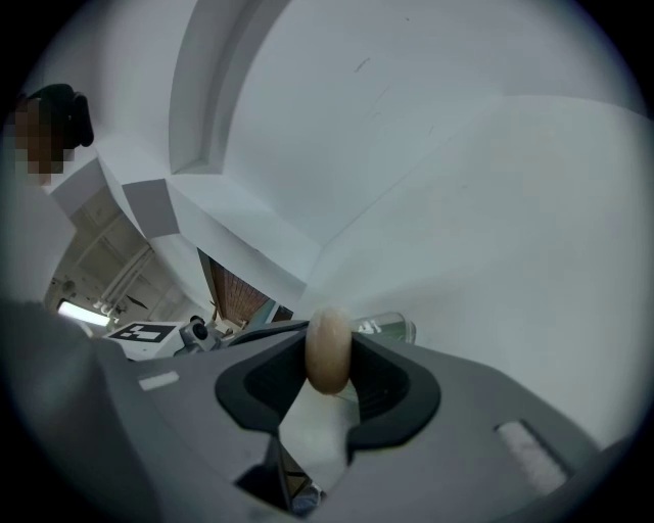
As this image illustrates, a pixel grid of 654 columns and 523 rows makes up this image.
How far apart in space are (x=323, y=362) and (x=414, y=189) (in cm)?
36.7

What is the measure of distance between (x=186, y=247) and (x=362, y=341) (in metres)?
1.471

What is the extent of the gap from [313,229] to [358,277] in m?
0.390

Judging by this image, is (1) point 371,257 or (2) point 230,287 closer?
(1) point 371,257

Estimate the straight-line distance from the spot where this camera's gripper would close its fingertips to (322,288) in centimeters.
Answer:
31.1

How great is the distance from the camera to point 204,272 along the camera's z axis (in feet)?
4.142

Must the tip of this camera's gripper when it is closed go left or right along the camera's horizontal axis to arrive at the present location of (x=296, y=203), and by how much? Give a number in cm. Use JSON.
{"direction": "left", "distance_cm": 11.0}

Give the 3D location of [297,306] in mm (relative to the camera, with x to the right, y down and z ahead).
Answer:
(-95, 161, 481)

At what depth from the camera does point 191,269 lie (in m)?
1.356

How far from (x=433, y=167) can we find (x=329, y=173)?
29.7cm

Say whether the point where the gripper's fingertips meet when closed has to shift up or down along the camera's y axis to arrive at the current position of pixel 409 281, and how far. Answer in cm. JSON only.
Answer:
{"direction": "up", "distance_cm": 2.1}

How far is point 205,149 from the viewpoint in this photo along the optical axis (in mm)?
477

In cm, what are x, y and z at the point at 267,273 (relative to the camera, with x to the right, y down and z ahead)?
(-24.8, 6.7, 61.1)

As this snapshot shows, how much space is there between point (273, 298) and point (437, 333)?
2.688ft

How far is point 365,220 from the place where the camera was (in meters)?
0.458

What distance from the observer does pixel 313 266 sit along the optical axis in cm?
61.3

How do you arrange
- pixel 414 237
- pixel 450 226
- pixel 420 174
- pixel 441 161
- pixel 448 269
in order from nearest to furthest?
pixel 448 269 → pixel 450 226 → pixel 414 237 → pixel 441 161 → pixel 420 174

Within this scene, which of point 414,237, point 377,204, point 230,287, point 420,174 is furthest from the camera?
point 230,287

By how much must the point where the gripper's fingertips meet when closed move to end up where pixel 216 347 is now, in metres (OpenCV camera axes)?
(-0.106, 0.039, 0.017)

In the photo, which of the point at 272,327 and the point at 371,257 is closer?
the point at 272,327

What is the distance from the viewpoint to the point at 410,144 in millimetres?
326

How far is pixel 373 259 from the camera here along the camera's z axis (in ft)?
0.966

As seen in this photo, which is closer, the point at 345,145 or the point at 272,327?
the point at 272,327

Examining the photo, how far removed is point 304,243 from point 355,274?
1.195ft

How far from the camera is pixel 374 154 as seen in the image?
1.235 feet

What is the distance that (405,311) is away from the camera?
6.58 inches

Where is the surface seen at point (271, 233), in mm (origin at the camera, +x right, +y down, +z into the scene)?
(-215, -90, 570)
